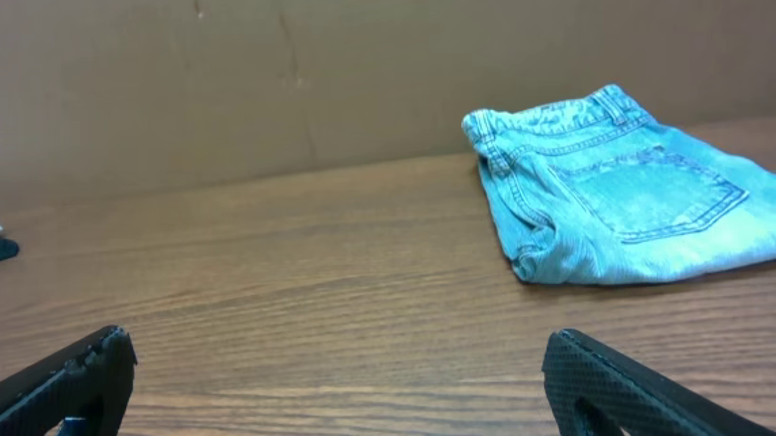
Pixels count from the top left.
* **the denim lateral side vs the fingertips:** right
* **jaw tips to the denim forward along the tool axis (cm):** 27
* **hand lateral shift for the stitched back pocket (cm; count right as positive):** 28
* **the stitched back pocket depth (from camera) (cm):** 38
